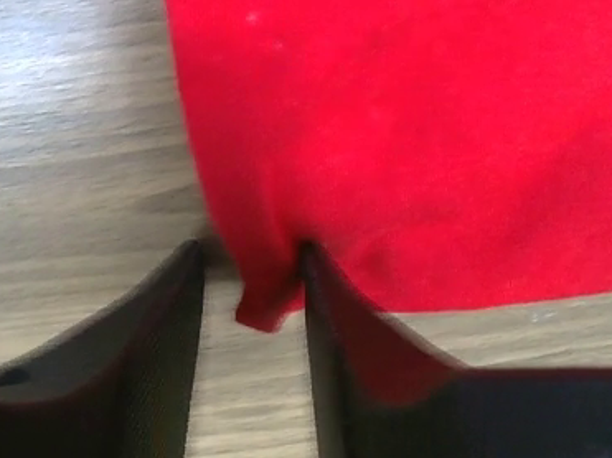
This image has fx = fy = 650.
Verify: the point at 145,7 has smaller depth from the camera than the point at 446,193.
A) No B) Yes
B
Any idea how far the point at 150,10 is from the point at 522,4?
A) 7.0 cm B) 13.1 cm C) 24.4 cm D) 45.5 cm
A
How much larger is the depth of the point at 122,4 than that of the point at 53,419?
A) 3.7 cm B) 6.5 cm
B
